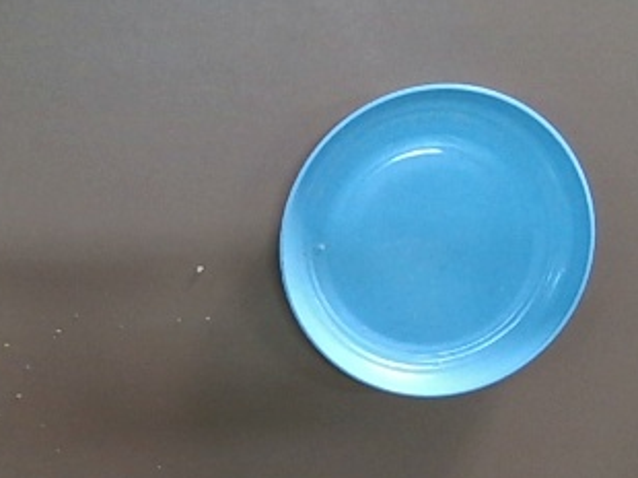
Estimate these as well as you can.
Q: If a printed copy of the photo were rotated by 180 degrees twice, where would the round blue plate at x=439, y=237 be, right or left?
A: Right
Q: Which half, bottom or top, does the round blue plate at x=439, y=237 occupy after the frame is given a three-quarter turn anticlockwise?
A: Bottom
